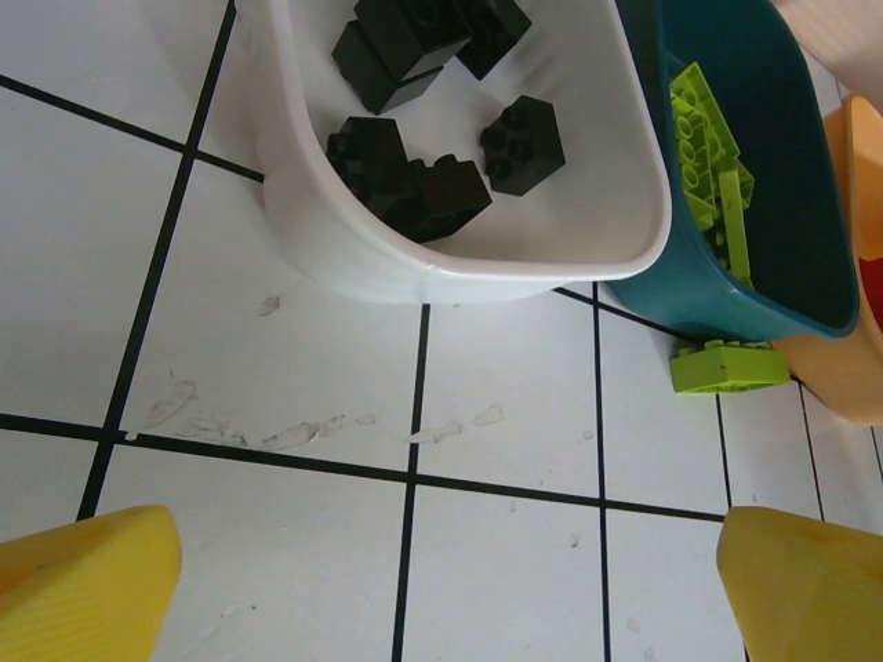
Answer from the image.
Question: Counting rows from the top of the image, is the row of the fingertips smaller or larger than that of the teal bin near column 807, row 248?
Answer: The row number is larger for the fingertips.

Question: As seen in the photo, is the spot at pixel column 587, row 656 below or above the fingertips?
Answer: The spot at pixel column 587, row 656 appears below the fingertips in the photo.

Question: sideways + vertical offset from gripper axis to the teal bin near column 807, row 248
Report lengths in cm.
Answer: It's 22.2 centimetres right and 2.7 centimetres down.

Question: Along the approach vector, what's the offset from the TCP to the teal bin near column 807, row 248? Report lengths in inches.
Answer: Close to 9.9 inches.

